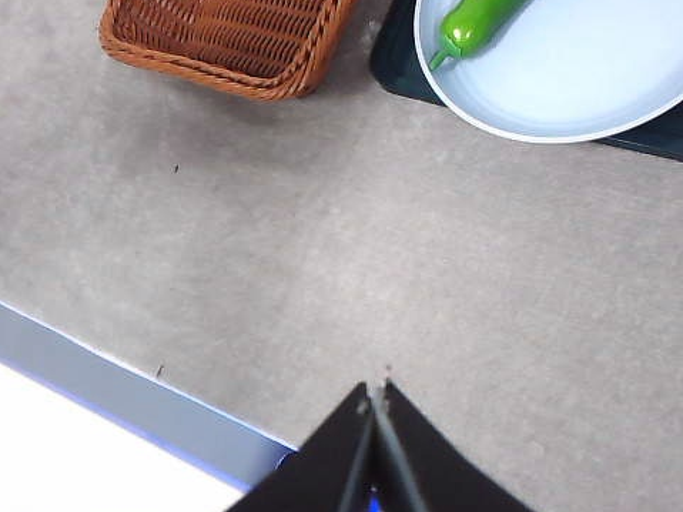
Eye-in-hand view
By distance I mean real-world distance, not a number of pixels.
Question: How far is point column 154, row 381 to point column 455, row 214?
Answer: 9.6 in

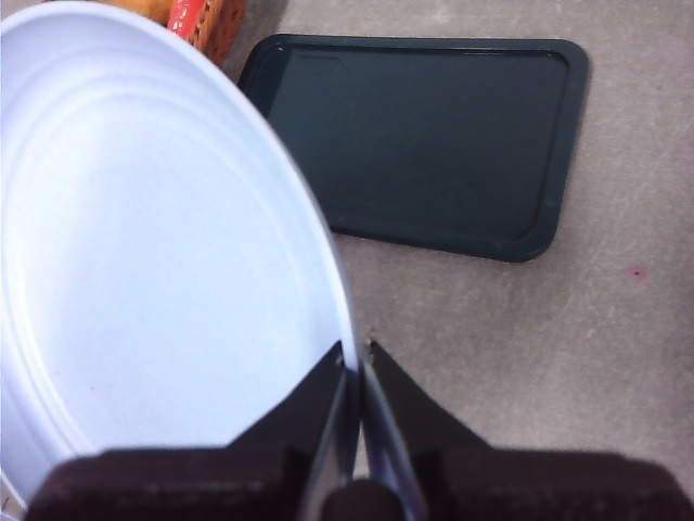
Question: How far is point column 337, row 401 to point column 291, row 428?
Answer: 0.6 in

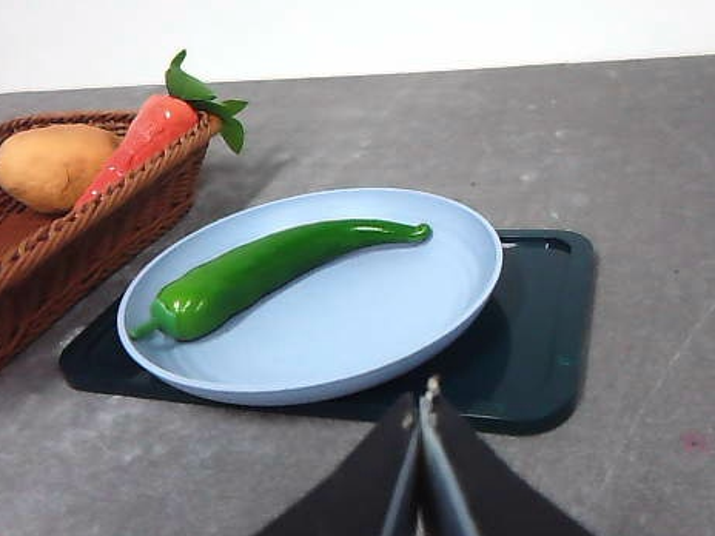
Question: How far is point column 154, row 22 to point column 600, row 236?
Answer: 23.5 in

